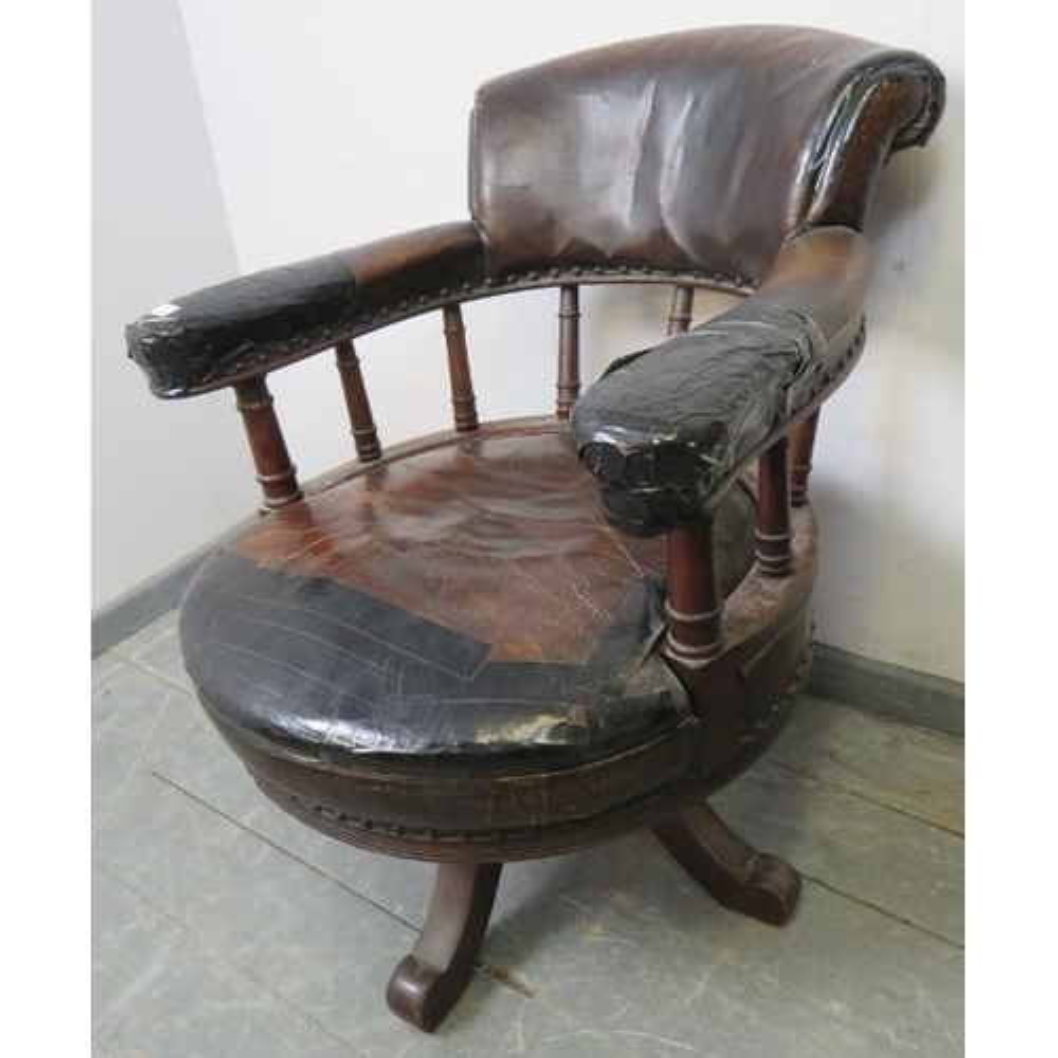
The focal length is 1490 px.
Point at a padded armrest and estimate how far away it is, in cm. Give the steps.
Location: (295, 307)
Edges: (138, 362), (481, 244)
Size in the image = √((481 − 138)² + (362 − 244)²) = 363 px
Physical size ≈ 33.8 cm
Distance = focal length × physical size / size in the image = 1490 × 33.8 / 363 = 138.7 cm
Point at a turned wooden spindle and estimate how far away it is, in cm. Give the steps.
Location: (692, 595)
Edges: (692, 665), (695, 521)
Size in the image = √((695 − 692)² + (665 − 521)²) = 144 px
Physical size ≈ 11.0 cm
Distance = focal length × physical size / size in the image = 1490 × 11.0 / 144 = 113.8 cm
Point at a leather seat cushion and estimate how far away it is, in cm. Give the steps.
Location: (443, 614)
Edges: (185, 635), (743, 576)
Size in the image = √((743 − 185)² + (635 − 576)²) = 561 px
Physical size ≈ 47.2 cm
Distance = focal length × physical size / size in the image = 1490 × 47.2 / 561 = 125.4 cm
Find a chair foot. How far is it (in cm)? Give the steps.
Location: (445, 944)
Edges: (411, 1023), (481, 864)
Size in the image = √((481 − 411)² + (1023 − 864)²) = 174 px
Physical size ≈ 16.9 cm
Distance = focal length × physical size / size in the image = 1490 × 16.9 / 174 = 144.7 cm
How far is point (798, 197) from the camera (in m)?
1.310
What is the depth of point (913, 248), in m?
1.502
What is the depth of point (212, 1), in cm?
191.2
